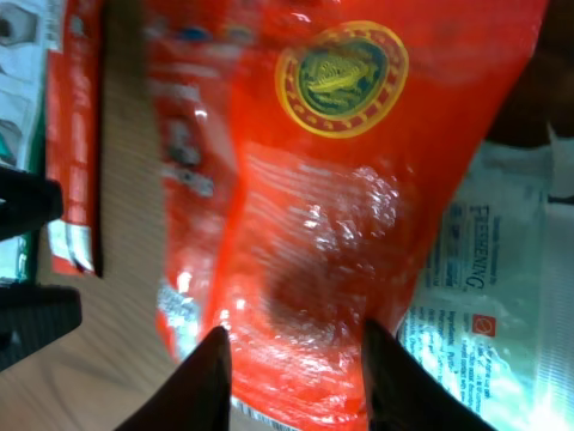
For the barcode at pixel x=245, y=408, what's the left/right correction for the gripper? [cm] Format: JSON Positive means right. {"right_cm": -1.3}
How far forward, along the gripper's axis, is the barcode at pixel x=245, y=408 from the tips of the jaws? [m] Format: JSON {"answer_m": 0.015}
